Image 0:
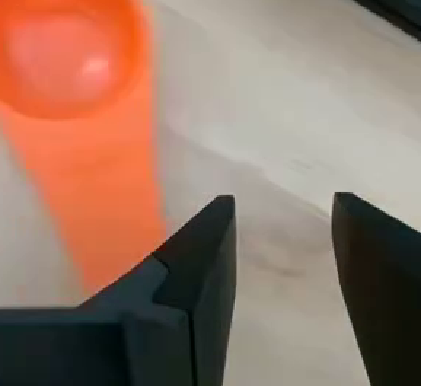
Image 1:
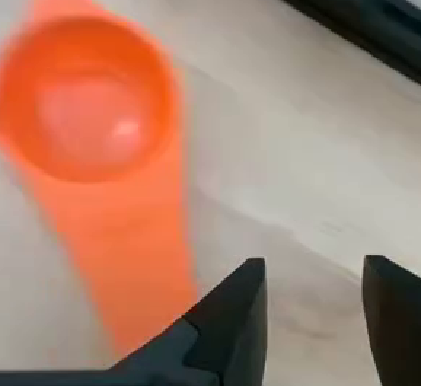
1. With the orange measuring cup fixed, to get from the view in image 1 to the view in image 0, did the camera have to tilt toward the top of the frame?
no
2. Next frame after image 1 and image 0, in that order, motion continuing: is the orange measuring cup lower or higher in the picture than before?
higher
